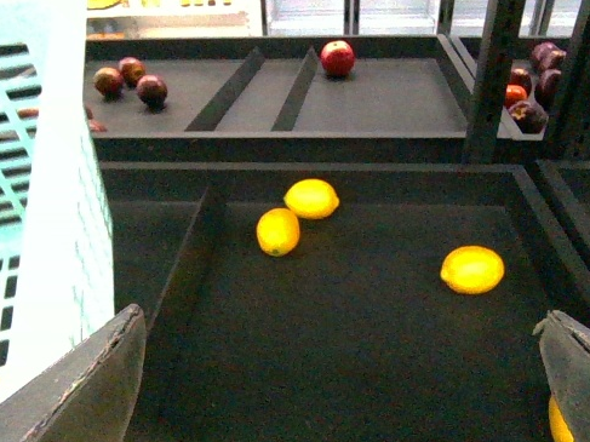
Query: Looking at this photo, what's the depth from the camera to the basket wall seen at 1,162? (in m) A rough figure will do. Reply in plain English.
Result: The camera sees the basket wall seen at 1,162 at a depth of 0.36 m.
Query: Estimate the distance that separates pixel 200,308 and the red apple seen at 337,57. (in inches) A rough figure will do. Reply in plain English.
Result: The segment joining pixel 200,308 and the red apple seen at 337,57 has a length of 37 in.
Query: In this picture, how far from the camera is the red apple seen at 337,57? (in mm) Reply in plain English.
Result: The depth of the red apple seen at 337,57 is 1360 mm.
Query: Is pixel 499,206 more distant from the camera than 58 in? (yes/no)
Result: No.
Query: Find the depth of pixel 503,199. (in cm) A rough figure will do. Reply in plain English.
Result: Pixel 503,199 is at a depth of 85 cm.
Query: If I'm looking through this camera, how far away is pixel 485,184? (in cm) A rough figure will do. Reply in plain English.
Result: The camera sees pixel 485,184 at a depth of 83 cm.
